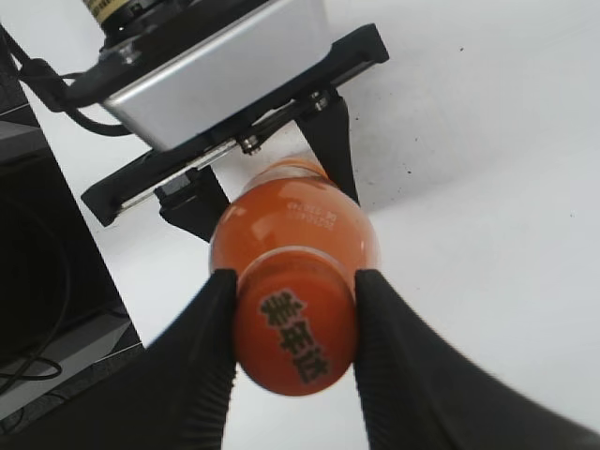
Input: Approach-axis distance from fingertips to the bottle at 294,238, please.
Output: 2.8 cm
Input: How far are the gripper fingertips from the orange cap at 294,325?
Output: 1.7 cm
